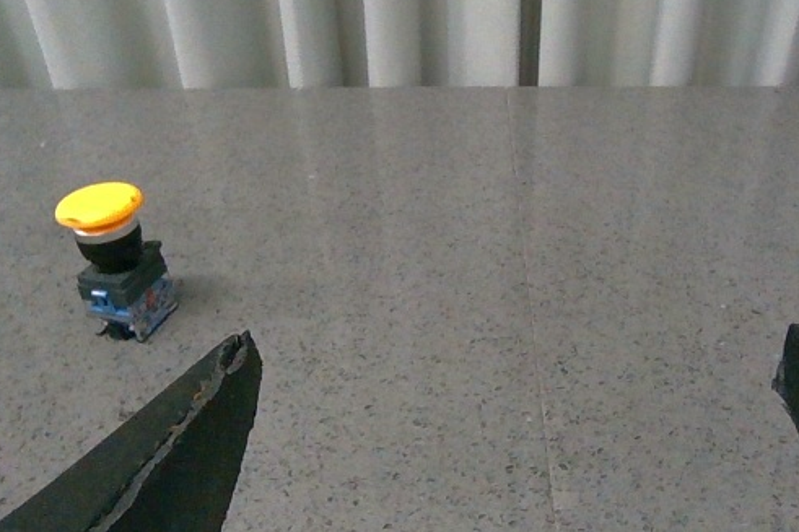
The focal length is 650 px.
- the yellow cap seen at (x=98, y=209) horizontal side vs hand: Left.
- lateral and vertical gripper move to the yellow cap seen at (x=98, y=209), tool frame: Left: 175 mm and down: 86 mm.
